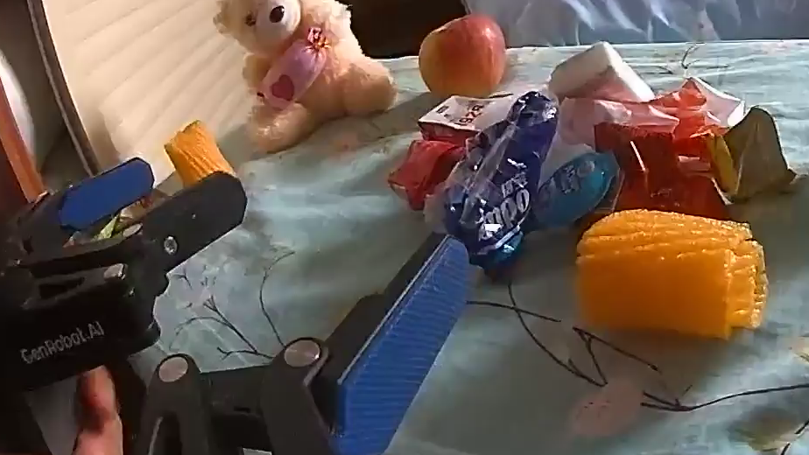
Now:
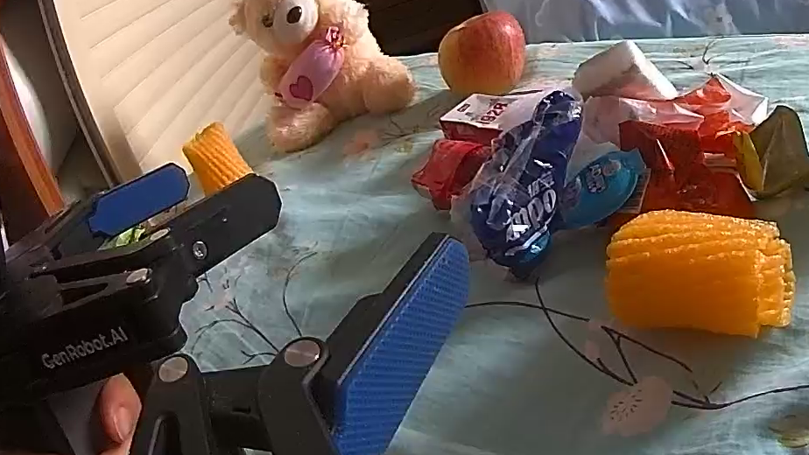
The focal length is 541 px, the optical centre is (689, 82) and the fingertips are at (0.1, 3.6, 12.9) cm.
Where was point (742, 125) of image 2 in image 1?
[717, 128]
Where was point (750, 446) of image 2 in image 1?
[720, 449]
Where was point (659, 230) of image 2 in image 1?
[630, 228]
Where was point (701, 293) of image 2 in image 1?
[671, 293]
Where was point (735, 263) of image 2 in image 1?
[706, 263]
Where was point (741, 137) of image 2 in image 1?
[714, 139]
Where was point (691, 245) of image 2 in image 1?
[662, 243]
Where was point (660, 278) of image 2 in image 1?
[631, 278]
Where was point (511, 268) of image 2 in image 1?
[484, 267]
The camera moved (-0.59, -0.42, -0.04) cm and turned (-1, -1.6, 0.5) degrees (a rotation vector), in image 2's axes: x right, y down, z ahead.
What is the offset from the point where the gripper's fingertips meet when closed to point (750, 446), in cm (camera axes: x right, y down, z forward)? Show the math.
Same point in image 1: (720, 449)
Lens distortion: too large to triangulate
Estimated depth ~ 17.4 cm
Right of the camera ~ 2.4 cm
Down from the camera ~ 14.1 cm
Offset = (right, down, depth) - fingertips = (2.4, 14.1, 17.4) - (0.1, 3.6, 12.9) = (2.3, 10.5, 4.5) cm
Is that point where the fingertips would close? no
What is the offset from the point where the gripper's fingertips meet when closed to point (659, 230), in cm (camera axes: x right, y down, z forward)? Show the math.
Same point in image 1: (630, 228)
Lens distortion: too large to triangulate
Estimated depth ~ 22.2 cm
Right of the camera ~ -1.3 cm
Down from the camera ~ 6.3 cm
Offset = (right, down, depth) - fingertips = (-1.3, 6.3, 22.2) - (0.1, 3.6, 12.9) = (-1.4, 2.7, 9.3) cm
Is that point where the fingertips would close? no
